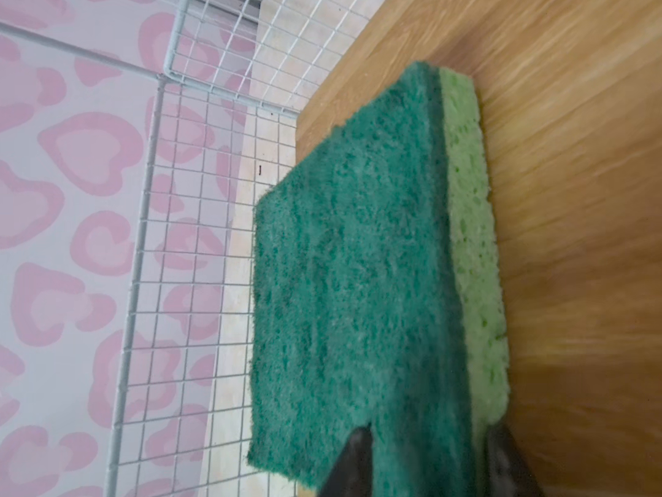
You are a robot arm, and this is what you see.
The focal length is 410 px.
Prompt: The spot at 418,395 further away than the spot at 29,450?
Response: No.

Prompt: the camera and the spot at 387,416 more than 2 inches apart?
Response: Yes.

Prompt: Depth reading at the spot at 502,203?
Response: 4.0 inches.

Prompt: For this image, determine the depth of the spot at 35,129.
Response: 16.9 inches.

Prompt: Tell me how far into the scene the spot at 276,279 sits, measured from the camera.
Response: 7.4 inches.

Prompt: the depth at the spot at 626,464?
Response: 2.8 inches.

